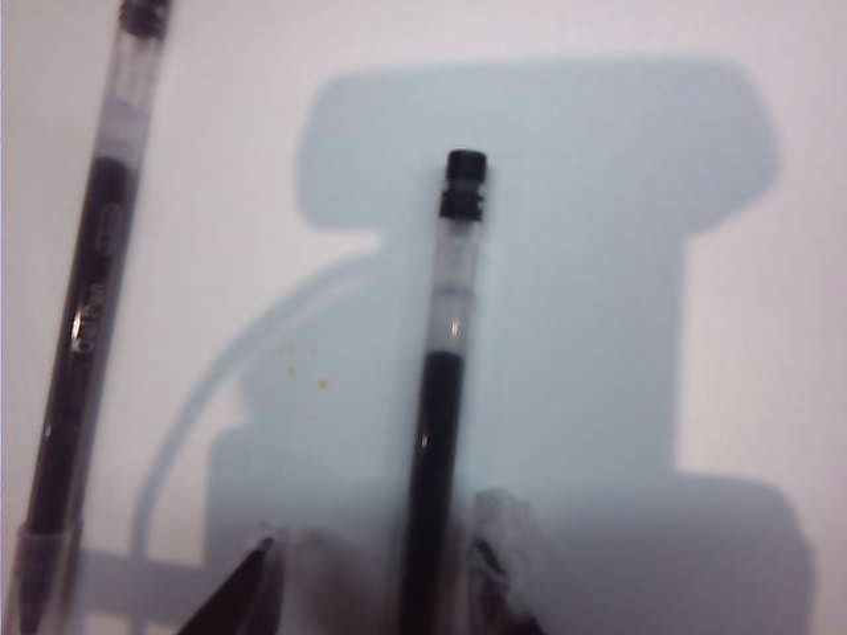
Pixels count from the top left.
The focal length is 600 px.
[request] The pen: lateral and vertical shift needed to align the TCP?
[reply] right by 1.1cm, then up by 1.2cm
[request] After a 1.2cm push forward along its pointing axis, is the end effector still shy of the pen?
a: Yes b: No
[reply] a: Yes
